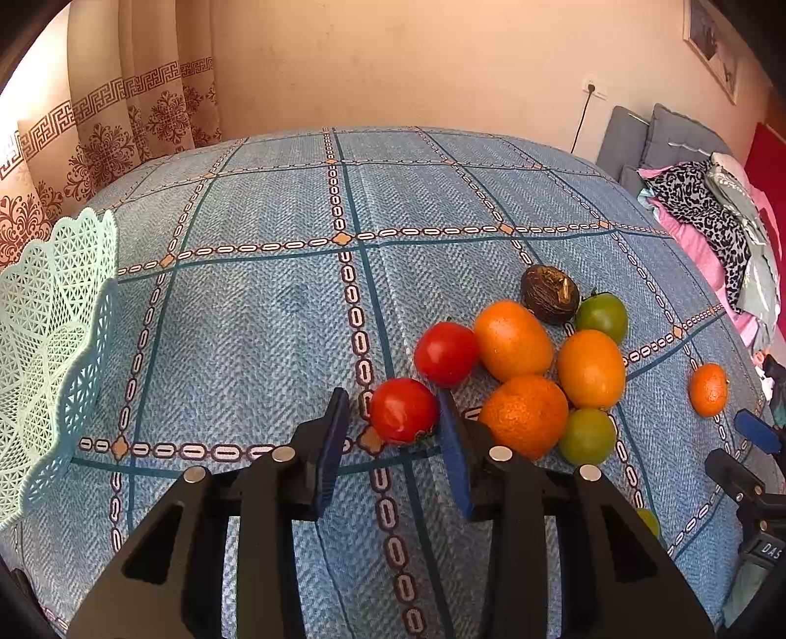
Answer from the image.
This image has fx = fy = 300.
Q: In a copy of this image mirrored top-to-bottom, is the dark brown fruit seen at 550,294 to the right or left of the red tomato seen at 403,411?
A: Right.
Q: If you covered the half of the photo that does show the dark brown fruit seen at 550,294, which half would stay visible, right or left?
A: Left.
